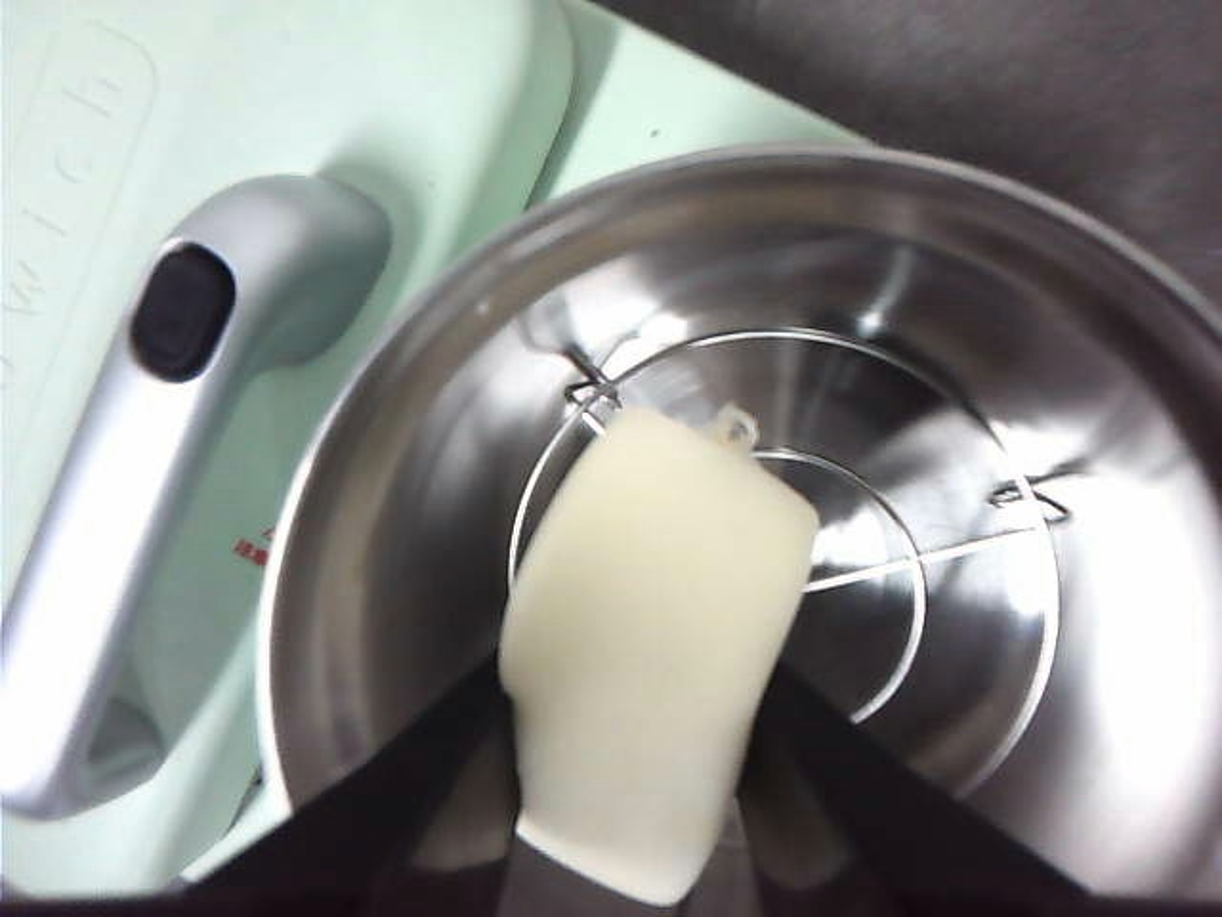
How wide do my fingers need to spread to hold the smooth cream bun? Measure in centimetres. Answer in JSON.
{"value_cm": 3.2}

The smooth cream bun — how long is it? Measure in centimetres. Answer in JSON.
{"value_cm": 5.6}

